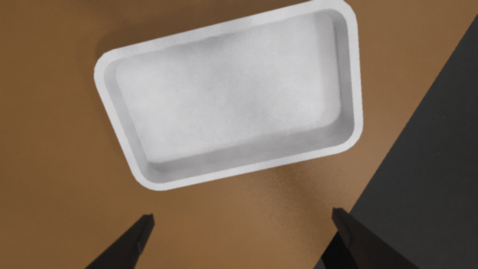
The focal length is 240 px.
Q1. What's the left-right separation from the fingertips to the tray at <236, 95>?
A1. 0.003 m to the left

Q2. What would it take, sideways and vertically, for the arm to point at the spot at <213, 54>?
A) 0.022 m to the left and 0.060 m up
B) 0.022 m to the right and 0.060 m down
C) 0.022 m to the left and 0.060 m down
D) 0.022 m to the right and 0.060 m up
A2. A

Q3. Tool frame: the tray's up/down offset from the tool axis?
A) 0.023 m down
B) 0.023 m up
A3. B

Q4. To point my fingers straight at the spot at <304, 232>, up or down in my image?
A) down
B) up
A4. A

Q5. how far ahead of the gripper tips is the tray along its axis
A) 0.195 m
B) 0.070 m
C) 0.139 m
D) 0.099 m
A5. C

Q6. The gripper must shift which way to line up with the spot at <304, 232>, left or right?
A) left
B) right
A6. B

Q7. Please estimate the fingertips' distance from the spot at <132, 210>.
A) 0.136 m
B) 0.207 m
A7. B

